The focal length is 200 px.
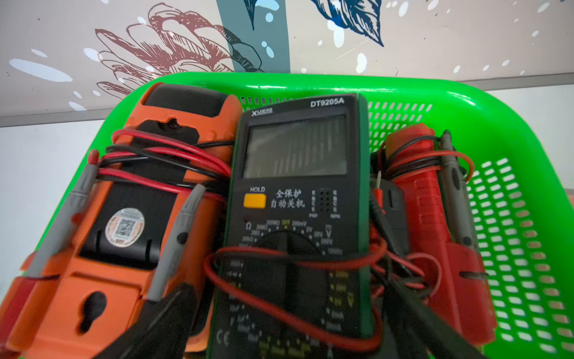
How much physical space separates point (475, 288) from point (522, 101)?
1.109 ft

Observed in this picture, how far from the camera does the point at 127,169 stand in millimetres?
124

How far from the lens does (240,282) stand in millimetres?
99

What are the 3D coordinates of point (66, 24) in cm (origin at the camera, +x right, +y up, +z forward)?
(-28.1, 18.0, 25.4)

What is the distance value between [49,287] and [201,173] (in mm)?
86

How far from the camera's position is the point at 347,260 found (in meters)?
0.087

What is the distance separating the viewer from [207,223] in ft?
0.403

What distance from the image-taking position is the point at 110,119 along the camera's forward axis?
7.37 inches

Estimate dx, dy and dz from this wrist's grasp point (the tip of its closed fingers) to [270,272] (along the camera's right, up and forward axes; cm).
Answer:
(-0.9, 0.9, 0.0)

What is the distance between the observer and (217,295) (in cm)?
10.3

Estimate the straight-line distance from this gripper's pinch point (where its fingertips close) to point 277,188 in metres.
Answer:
0.049

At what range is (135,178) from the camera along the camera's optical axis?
11.4cm

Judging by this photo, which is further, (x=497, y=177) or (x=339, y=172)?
(x=497, y=177)

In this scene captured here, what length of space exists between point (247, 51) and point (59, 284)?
0.996 ft

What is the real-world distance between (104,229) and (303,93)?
0.182 meters

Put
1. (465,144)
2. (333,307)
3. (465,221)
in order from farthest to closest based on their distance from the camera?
(465,144), (465,221), (333,307)

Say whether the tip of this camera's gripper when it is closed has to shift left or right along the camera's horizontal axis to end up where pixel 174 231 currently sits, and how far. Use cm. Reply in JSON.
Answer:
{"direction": "left", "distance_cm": 5.9}

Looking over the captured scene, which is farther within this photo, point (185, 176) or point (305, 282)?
point (185, 176)

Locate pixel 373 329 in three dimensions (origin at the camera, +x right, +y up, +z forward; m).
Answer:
(0.035, -0.058, 0.083)

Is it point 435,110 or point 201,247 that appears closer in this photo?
point 201,247

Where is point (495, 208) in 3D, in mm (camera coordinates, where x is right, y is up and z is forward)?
(183, -25, 177)

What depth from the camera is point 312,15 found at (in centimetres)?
26.7

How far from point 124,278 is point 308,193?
103mm

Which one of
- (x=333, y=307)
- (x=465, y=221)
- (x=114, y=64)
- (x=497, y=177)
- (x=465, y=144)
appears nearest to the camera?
(x=333, y=307)

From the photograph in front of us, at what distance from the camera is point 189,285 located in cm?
9.7

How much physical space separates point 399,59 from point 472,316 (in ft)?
1.081

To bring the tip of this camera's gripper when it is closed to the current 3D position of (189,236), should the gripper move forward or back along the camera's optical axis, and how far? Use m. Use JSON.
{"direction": "forward", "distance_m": 0.018}
